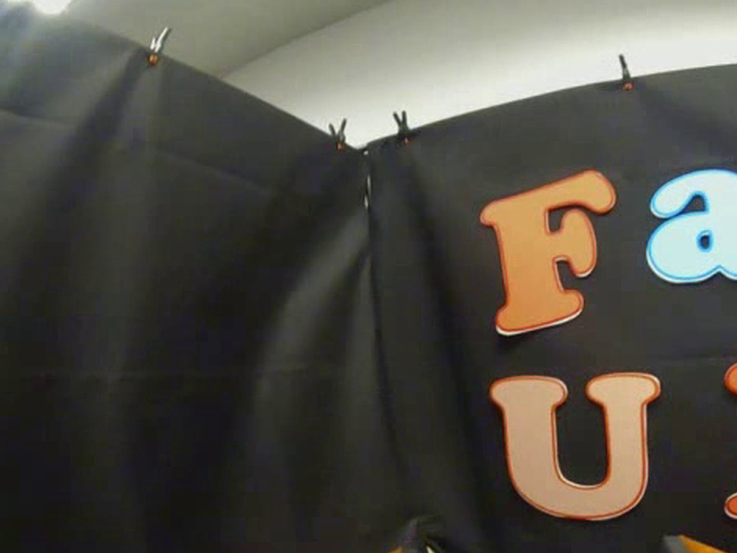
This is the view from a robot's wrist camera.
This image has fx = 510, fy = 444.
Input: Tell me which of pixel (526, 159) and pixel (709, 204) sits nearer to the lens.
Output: pixel (709, 204)
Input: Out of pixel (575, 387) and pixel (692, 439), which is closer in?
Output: pixel (692, 439)
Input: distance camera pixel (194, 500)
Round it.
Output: 0.74 meters
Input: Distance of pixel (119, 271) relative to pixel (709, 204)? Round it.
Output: 1.04 meters
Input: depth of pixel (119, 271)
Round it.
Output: 0.74 meters
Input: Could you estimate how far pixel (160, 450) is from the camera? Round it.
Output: 0.72 meters
